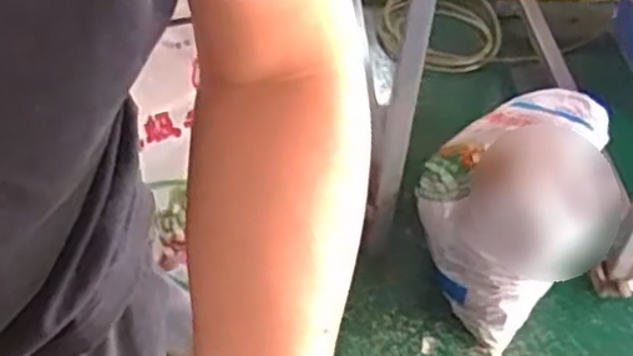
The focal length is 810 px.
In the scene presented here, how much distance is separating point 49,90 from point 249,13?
4.26 inches

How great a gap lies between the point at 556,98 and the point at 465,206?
42.4cm

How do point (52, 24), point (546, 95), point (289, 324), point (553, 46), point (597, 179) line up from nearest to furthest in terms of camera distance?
point (52, 24), point (289, 324), point (597, 179), point (546, 95), point (553, 46)

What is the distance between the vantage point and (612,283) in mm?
1712

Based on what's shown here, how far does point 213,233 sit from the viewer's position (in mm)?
407

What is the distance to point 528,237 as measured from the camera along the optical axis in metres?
1.603

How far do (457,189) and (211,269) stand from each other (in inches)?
48.63

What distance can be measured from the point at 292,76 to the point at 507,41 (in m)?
2.112

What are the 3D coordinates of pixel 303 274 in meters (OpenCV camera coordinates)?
(-0.006, 0.046, 0.384)

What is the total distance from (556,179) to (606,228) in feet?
0.461

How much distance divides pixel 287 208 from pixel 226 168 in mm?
40

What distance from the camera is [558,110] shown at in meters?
1.796

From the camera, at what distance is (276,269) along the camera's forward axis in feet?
1.272

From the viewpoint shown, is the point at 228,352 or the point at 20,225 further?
the point at 228,352

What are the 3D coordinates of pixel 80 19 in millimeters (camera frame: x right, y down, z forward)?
(-82, -55, 281)

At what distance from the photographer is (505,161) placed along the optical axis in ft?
5.526

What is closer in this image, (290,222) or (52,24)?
(52,24)

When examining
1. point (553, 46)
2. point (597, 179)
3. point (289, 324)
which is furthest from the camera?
point (553, 46)

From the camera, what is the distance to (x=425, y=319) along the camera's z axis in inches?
64.51

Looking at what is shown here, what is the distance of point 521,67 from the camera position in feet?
7.833

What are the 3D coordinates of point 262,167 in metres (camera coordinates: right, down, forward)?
(-0.026, -0.005, 0.392)

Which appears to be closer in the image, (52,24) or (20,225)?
(52,24)

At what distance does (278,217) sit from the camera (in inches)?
15.33
